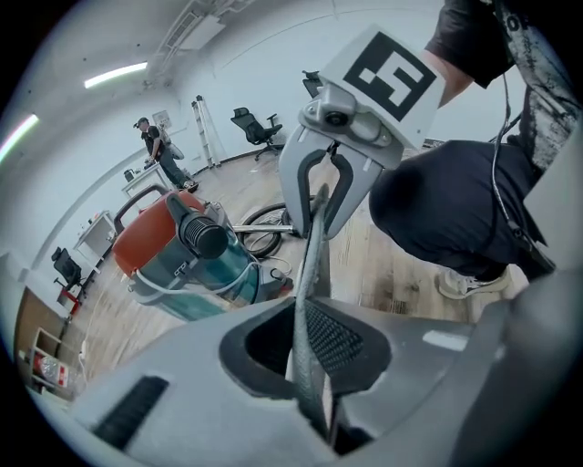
camera distance difference the surface at <337, 278> vs the surface at <357, 128> (inches): 13
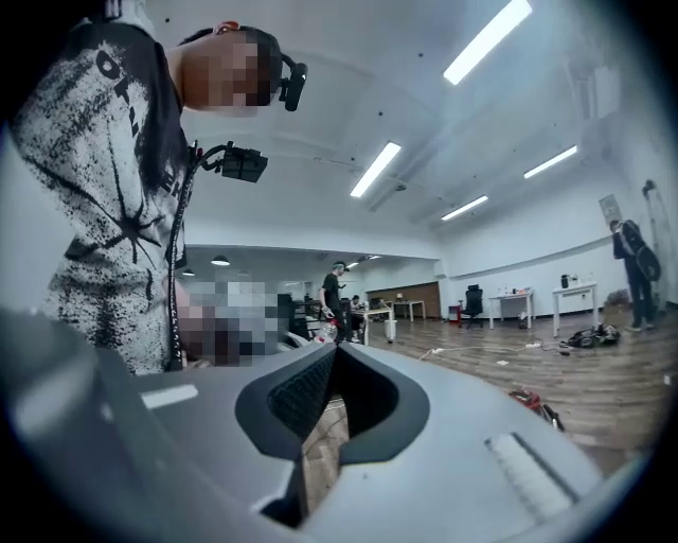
camera distance difference the surface at <385, 246> vs the surface at <255, 214> (inches): 40
